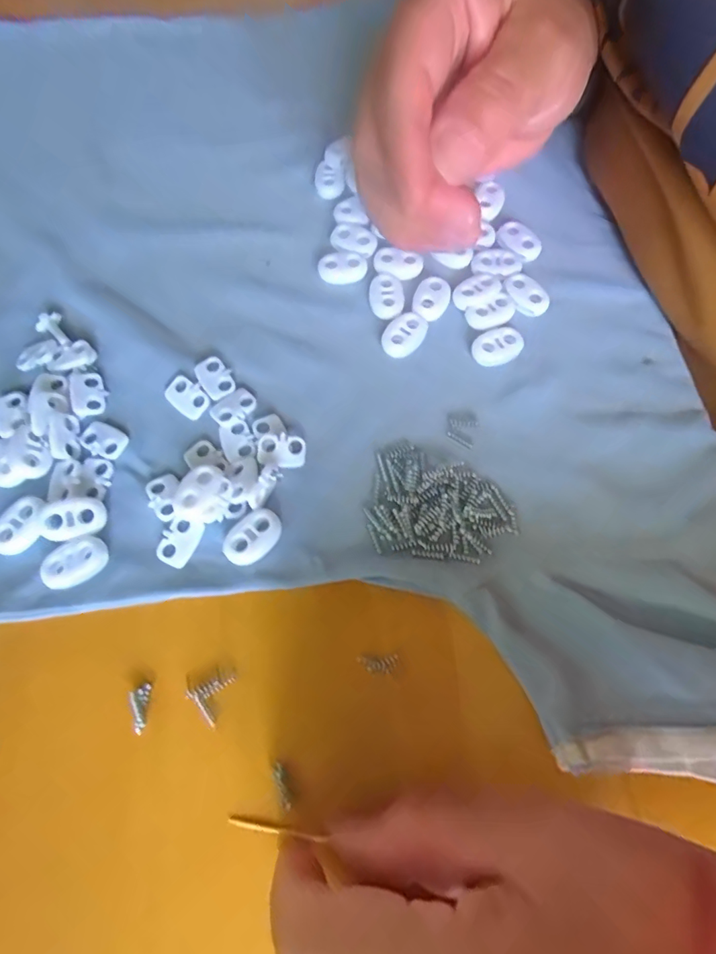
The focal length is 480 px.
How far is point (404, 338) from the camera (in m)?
0.201
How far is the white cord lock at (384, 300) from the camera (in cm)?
20.8
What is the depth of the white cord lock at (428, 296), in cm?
20.9
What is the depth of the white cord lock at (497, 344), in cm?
20.2
